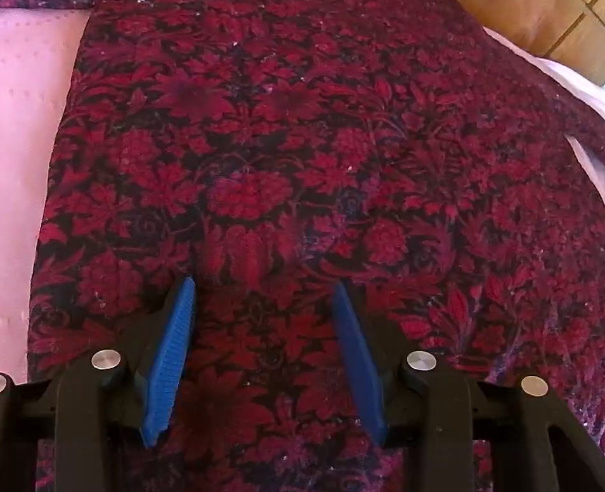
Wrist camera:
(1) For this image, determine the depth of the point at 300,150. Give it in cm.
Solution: 14.9 centimeters
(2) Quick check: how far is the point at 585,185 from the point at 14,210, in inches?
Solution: 15.7 inches
